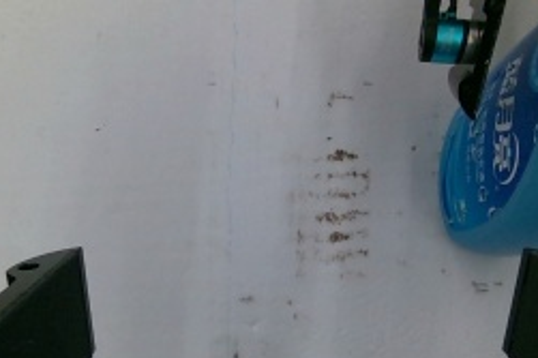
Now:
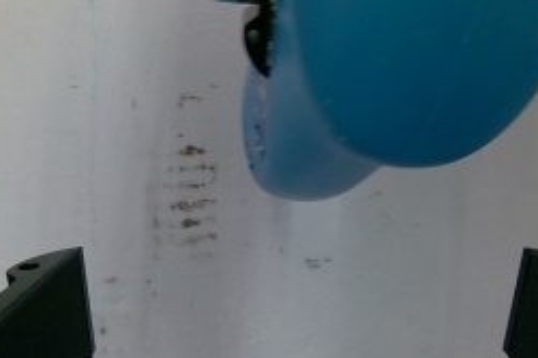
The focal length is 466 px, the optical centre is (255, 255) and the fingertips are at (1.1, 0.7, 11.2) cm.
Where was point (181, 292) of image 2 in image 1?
[326, 316]
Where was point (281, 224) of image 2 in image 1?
[444, 240]
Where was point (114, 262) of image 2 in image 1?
[251, 279]
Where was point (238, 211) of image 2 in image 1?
[395, 224]
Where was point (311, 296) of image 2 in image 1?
[478, 326]
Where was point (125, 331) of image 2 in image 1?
[261, 357]
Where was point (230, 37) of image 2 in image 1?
[387, 31]
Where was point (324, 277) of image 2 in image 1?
[493, 303]
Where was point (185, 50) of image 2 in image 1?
[335, 44]
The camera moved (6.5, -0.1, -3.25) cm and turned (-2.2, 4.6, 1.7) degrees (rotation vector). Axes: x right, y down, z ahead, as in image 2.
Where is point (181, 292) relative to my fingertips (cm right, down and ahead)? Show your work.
Same point in image 1: (326, 316)
Lens distortion: small
Corrected for the turn = (326, 316) rotated by (2.2, -4.6, -1.7) degrees = (289, 296)
Parallax in x = 289 − 181 = 108 px
Pixels from centre = 289 − 255 = 34 px
Depth = (focal length × move right − pixels from centre × move ahead) ÷ parallax = (466 × 6.5 − 34 × (-3.25)) ÷ 108 = (3029 − (-110.5)) ÷ 108 = 3139.5 ÷ 108 = 29.1 cm
Right of the camera = (x − centre x) × depth ÷ focal length = (181 − 255) × 29.1 ÷ 466 = -4.6 cm
Down from the camera = (y − centre y) × depth ÷ focal length = (292 − 255) × 29.1 ÷ 466 = 2.3 cm
From the fingertips = (right, down, depth) − fingertips = (-4.6, 2.3, 29.1) − (1.1, 0.7, 11.2) = (-5.7, 1.6, 17.9) cm
Between the fingers? no
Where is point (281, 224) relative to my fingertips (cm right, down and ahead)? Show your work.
Same point in image 1: (444, 240)
Lens distortion: small
Corrected for the turn = (444, 240) rotated by (2.2, -4.6, -1.7) degrees = (401, 218)
Parallax in x = 401 − 281 = 120 px
Pixels from centre = 401 − 255 = 146 px
Depth = (focal length × move right − pixels from centre × move ahead) ÷ parallax = (466 × 6.5 − 146 × (-3.25)) ÷ 120 = (3029 − (-474.5)) ÷ 120 = 3503.5 ÷ 120 = 29.2 cm
Right of the camera = (x − centre x) × depth ÷ focal length = (281 − 255) × 29.2 ÷ 466 = 1.6 cm
Down from the camera = (y − centre y) × depth ÷ focal length = (224 − 255) × 29.2 ÷ 466 = -1.9 cm
From the fingertips = (right, down, depth) − fingertips = (1.6, -1.9, 29.2) − (1.1, 0.7, 11.2) = (0.5, -2.6, 18.0) cm
Between the fingers? no
